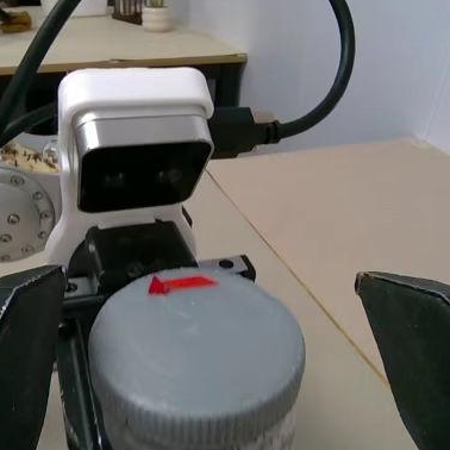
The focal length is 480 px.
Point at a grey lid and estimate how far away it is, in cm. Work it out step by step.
Location: (194, 352)
Edges: (91, 358), (304, 358)
Size in pixels = 304 − 91 = 213 px
Real size ≈ 4.3 cm
Distance = focal length × real size ÷ size in pixels = 480 × 4.3 ÷ 213 = 9.7 cm
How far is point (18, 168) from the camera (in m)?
0.226
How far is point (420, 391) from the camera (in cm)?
8.1
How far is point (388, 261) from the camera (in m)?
0.488
